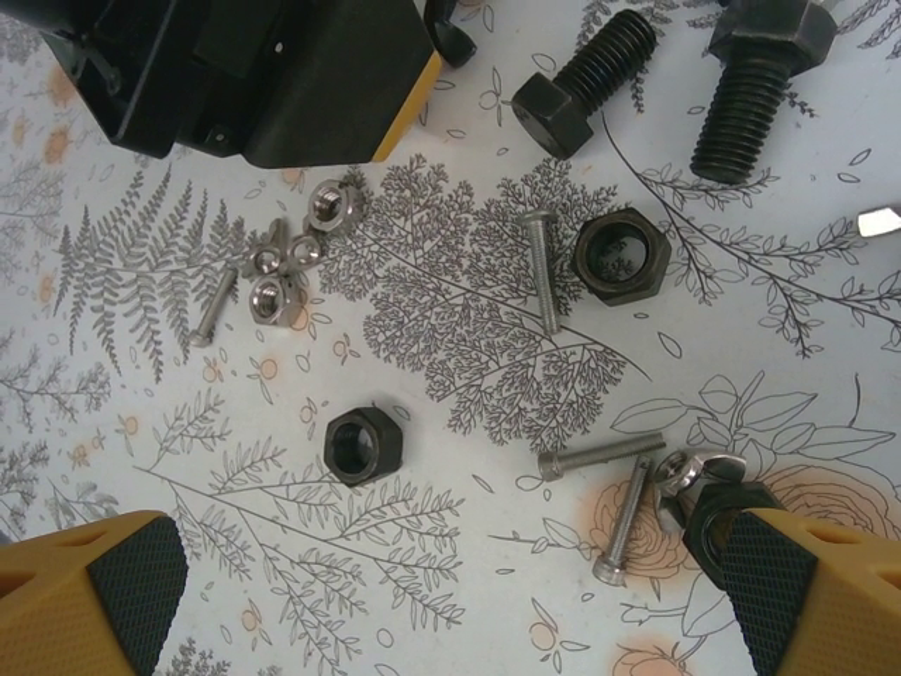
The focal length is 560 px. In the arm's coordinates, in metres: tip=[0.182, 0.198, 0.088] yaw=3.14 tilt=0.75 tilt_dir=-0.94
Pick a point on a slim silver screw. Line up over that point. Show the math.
Slim silver screw: at (608, 569)
Going straight down, the gripper lands at: (580, 483)
Error right in the picture ≈ 0.009 m
Error up in the picture ≈ -0.022 m
Picture right, in the arm's axes = (cos(yaw), sin(yaw)) = (cos(3.14), sin(3.14)) = (-1.000, 0.002)
Picture up, in the arm's axes = (-sin(yaw), cos(yaw)) = (-0.002, -1.000)
Move = error right * picture right + error up * picture up = 0.009 * (-1.000, 0.002) + (-0.022) * (-0.002, -1.000) = (-0.009, 0.022) m
New position = tip + move = (0.182, 0.198) + (-0.009, 0.022) = (0.173, 0.220) m
Distance to move = sqrt((-0.009)^2 + 0.022^2) = 0.024 m
Already lined up (within 0.02 m)? 0.024 >= 0.02, so no
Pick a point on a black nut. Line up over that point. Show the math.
Black nut: at (363, 442)
Going straight down, the gripper lands at: (580, 483)
Error right in the picture ≈ -0.075 m
Error up in the picture ≈ 0.010 m
Picture right, in the arm's axes = (cos(yaw), sin(yaw)) = (cos(3.14), sin(3.14)) = (-1.000, 0.002)
Picture up, in the arm's axes = (-sin(yaw), cos(yaw)) = (-0.002, -1.000)
Move = error right * picture right + error up * picture up = -0.075 * (-1.000, 0.002) + 0.010 * (-0.002, -1.000) = (0.075, -0.010) m
New position = tip + move = (0.182, 0.198) + (0.075, -0.010) = (0.257, 0.188) m
Distance to move = sqrt(0.075^2 + (-0.010)^2) = 0.076 m
Already lined up (within 0.02 m)? 0.076 >= 0.02, so no
